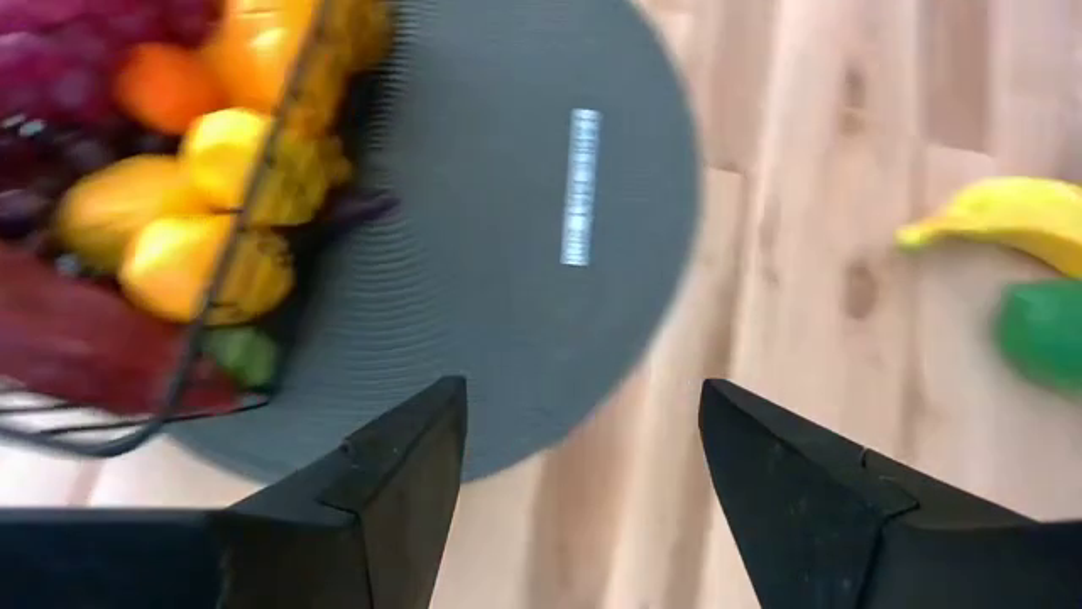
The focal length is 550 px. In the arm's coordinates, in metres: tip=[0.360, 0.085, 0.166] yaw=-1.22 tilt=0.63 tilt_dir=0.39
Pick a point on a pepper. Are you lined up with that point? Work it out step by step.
Pepper: at (1038, 318)
Where the gripper would land if lowered vertically: (577, 444)
Error right in the image ~ 0.222 m
Error up in the image ~ 0.055 m
Image right, in the arm's axes = (cos(yaw), sin(yaw)) = (cos(-1.22), sin(-1.22)) = (0.344, -0.939)
Image up, in the arm's axes = (-sin(yaw), cos(yaw)) = (0.939, 0.344)
Move = error right * image right + error up * image up = 0.222 * (0.344, -0.939) + 0.055 * (0.939, 0.344) = (0.128, -0.190) m
Target = tip + move = (0.360, 0.085) + (0.128, -0.190) = (0.488, -0.105) m
Length of the move = sqrt(0.128**2 + (-0.190)**2) = 0.229 m
Lined up (within 0.02 m)? 0.229 >= 0.02, so no
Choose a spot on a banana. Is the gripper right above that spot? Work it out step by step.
Banana: at (1020, 212)
Where the gripper would land if lowered vertically: (577, 444)
Error right in the image ~ 0.230 m
Error up in the image ~ 0.113 m
Image right, in the arm's axes = (cos(yaw), sin(yaw)) = (cos(-1.22), sin(-1.22)) = (0.344, -0.939)
Image up, in the arm's axes = (-sin(yaw), cos(yaw)) = (0.939, 0.344)
Move = error right * image right + error up * image up = 0.230 * (0.344, -0.939) + 0.113 * (0.939, 0.344) = (0.185, -0.177) m
Target = tip + move = (0.360, 0.085) + (0.185, -0.177) = (0.545, -0.092) m
Length of the move = sqrt(0.185**2 + (-0.177)**2) = 0.256 m
Lined up (within 0.02 m)? 0.256 >= 0.02, so no
